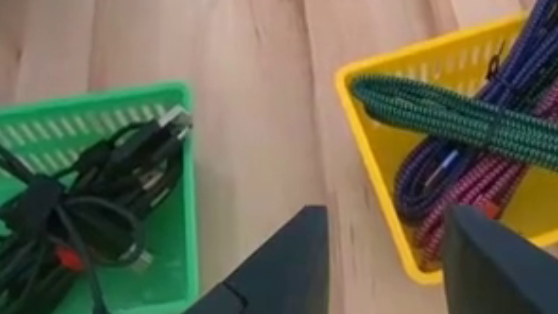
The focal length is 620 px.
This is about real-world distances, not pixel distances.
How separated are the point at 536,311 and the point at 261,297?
3.1 cm

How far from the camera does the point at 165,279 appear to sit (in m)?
0.32

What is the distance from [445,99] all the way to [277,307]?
22.4 centimetres

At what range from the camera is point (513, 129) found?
0.26m

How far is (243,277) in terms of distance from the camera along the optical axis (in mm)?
76

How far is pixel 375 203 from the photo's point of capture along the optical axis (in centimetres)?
32.6

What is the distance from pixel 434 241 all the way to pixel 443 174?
30mm

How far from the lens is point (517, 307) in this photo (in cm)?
7.2

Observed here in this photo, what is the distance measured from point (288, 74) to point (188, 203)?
126 mm

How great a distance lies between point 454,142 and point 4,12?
317mm

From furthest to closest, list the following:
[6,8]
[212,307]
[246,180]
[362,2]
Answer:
[6,8] → [362,2] → [246,180] → [212,307]

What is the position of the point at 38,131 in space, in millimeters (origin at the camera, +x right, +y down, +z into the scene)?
(-122, -14, 326)

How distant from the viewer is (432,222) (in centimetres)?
27.0

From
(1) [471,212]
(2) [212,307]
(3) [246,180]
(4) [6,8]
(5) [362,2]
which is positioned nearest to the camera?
(2) [212,307]

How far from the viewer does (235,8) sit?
39.7 cm

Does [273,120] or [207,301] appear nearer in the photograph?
[207,301]

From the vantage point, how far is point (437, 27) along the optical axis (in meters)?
0.37

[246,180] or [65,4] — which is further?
[65,4]

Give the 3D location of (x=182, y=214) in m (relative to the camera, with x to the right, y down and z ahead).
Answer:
(-0.049, 0.030, 0.330)

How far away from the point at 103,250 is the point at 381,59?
15.8cm

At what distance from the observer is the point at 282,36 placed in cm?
38.2

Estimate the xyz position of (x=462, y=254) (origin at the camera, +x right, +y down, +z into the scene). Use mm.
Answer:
(28, 15, 90)

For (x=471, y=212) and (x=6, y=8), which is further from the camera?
(x=6, y=8)
